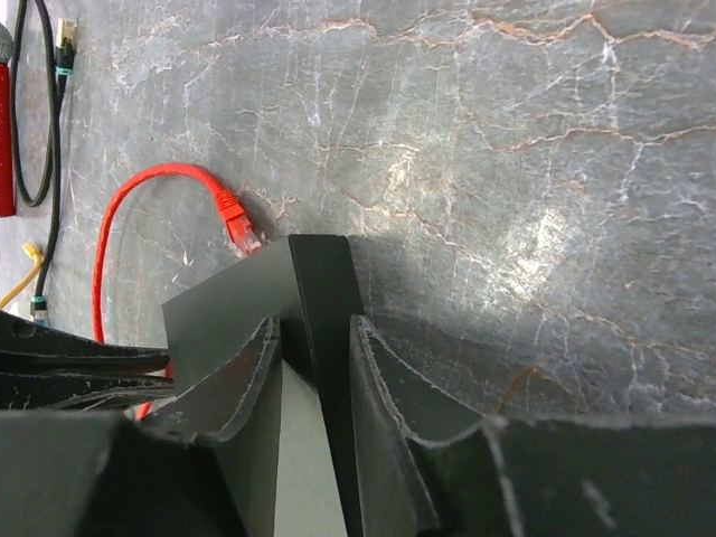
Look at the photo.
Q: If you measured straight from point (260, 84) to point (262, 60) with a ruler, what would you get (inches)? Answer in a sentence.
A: The Euclidean distance from point (260, 84) to point (262, 60) measures 0.4 in.
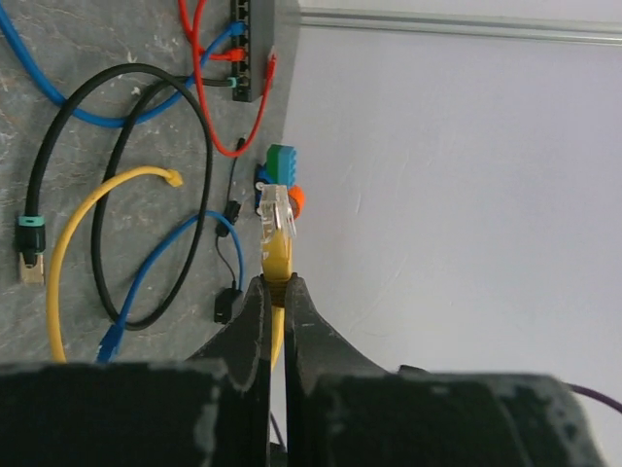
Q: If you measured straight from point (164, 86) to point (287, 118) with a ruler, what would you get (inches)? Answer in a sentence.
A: The Euclidean distance from point (164, 86) to point (287, 118) measures 20.5 in.
